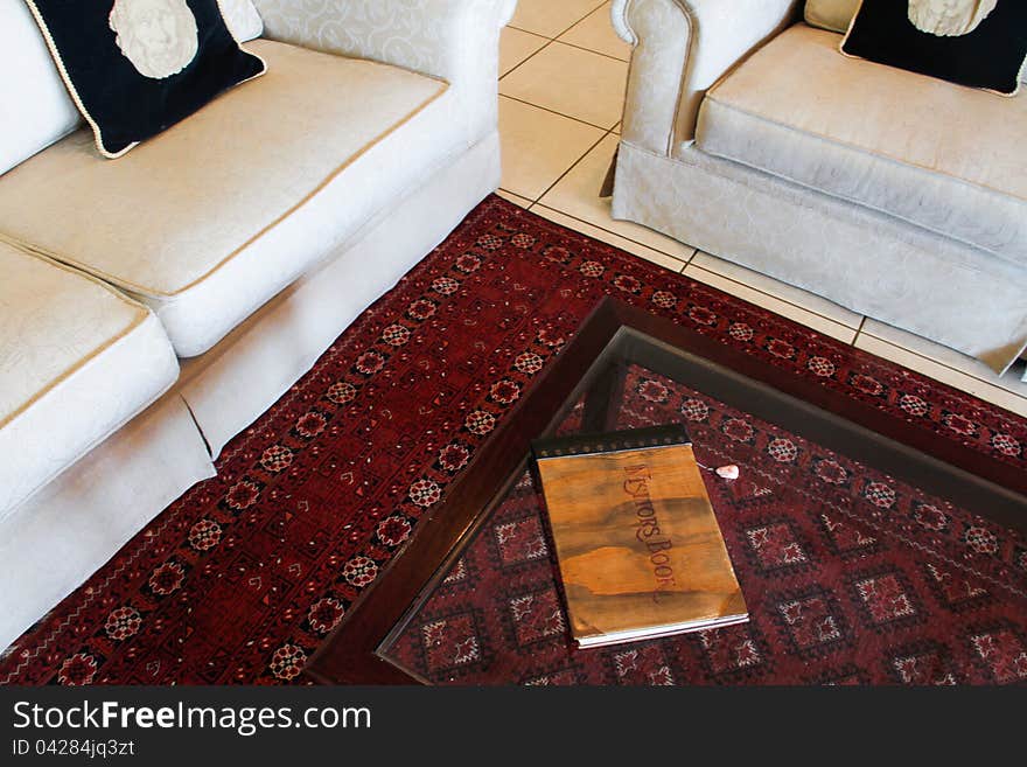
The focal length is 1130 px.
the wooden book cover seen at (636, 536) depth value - 135.8 centimeters.
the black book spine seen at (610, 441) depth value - 145.1 centimeters.
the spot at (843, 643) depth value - 130.5 centimeters.
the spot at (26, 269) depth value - 157.5 centimeters.
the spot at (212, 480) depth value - 179.4 centimeters.
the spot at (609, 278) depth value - 214.4 centimeters.
